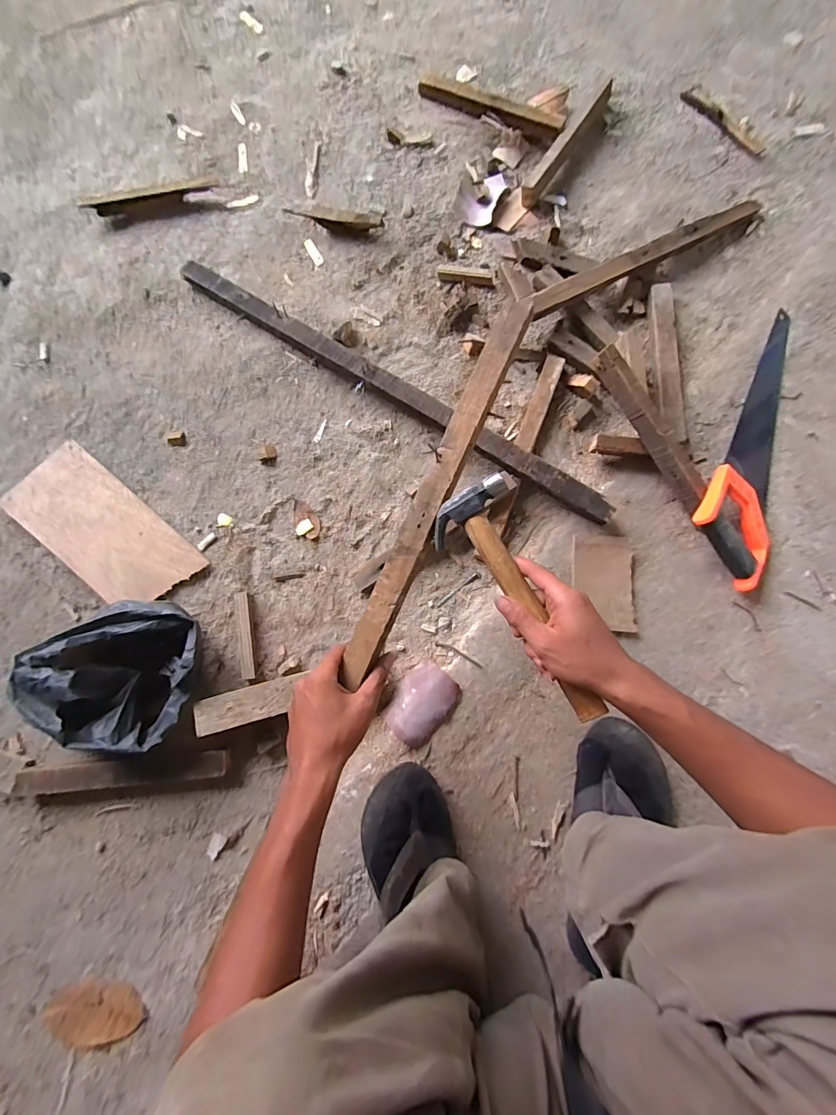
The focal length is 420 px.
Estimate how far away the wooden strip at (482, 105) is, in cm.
73.5
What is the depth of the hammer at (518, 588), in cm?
41.5
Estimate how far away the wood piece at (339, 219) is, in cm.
70.6
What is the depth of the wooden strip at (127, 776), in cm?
53.7
